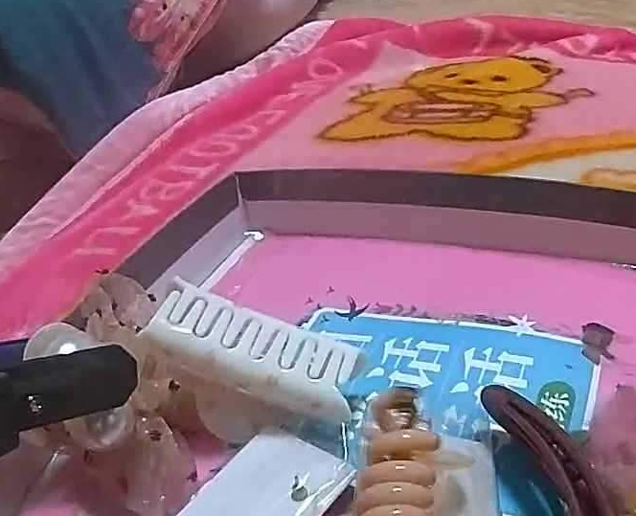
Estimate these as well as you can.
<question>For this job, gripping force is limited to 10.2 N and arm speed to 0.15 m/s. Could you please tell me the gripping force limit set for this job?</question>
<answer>10.2 N</answer>
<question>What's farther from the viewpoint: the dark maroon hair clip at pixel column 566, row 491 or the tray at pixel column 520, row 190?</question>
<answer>tray</answer>
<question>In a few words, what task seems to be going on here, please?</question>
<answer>Picking up or sorting hair accessories</answer>
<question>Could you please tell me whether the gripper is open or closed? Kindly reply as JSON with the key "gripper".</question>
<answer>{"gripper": "open"}</answer>
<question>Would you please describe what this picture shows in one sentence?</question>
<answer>A black gripper finger reaches in from the left over a shallow, pink-bottomed box holding hair accessories and a blue printed item with white characters, with a pink blanket bearing a yellow bear behind it.</answer>
